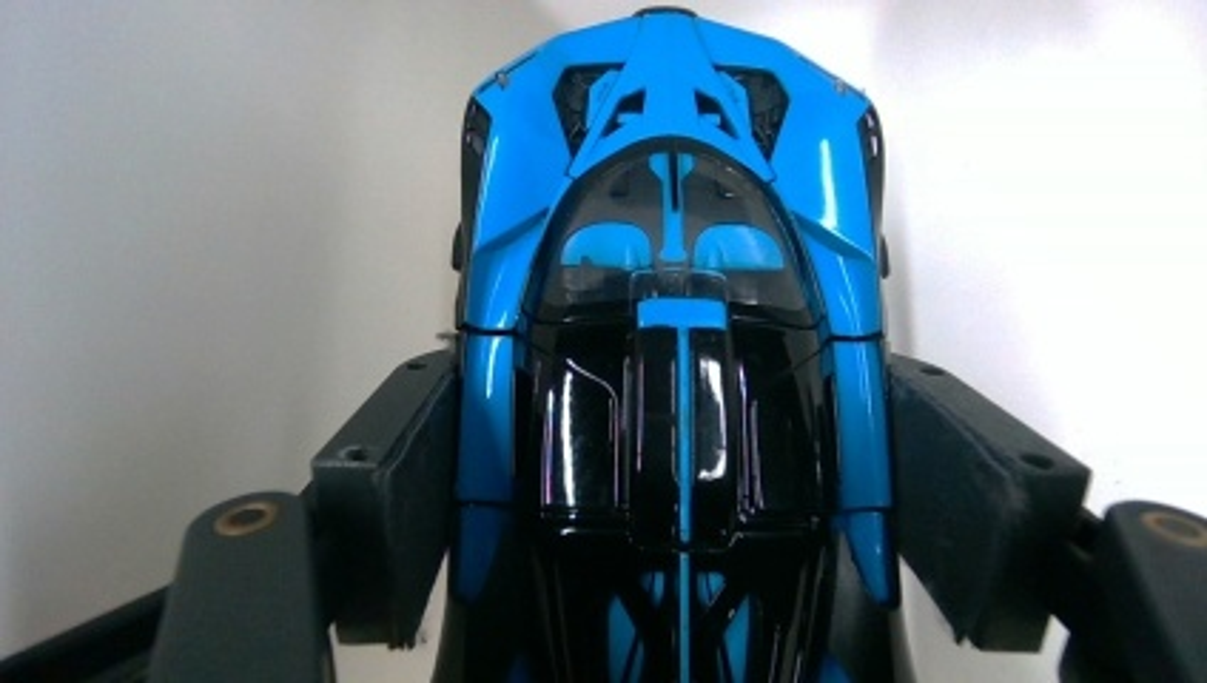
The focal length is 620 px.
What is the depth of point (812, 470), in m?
0.082
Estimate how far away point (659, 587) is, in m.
0.077
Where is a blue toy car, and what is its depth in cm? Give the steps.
Position in the image: (667, 249)
Edges: (460, 343), (884, 348)
Size in the image = sqrt((884 - 460)^2 + (348 - 343)^2) = 424 px
Real size: about 6.0 cm
Distance from the camera = focal length * real size / size in the image = 620 * 6.0 / 424 = 8.8 cm
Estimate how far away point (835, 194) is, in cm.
8.9
